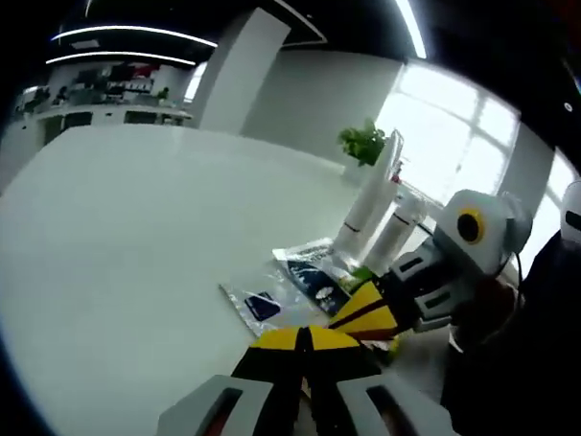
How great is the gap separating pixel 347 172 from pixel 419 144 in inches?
67.42

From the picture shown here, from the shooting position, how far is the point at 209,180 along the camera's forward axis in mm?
339

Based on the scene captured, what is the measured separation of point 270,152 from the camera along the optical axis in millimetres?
877

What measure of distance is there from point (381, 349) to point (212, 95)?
9.863 ft

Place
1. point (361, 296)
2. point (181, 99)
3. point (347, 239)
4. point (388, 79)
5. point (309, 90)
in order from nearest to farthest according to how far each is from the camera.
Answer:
1. point (361, 296)
2. point (347, 239)
3. point (388, 79)
4. point (309, 90)
5. point (181, 99)

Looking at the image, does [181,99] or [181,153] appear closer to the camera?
[181,153]

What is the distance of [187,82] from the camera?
3879 millimetres

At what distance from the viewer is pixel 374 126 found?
3.287 ft

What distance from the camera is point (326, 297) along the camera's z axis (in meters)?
0.180

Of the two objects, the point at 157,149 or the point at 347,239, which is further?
the point at 157,149

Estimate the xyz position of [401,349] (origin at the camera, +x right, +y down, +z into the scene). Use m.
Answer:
(0.107, 0.126, 0.145)

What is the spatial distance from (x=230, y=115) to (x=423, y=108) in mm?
2621

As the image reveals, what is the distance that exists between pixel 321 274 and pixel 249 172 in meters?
0.332

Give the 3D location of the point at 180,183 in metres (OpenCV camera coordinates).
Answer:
(-0.175, -0.057, 0.288)

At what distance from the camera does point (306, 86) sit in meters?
2.858

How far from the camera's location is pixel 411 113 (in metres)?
1.991

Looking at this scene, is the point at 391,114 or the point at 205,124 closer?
the point at 391,114

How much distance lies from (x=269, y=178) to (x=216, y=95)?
102.44 inches

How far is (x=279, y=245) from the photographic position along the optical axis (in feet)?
0.781

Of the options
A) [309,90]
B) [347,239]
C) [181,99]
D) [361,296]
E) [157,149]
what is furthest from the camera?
[181,99]

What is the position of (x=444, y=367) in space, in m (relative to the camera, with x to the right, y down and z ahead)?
(0.167, 0.160, 0.127)

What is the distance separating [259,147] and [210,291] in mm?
883

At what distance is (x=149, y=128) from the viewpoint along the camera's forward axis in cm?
60.0
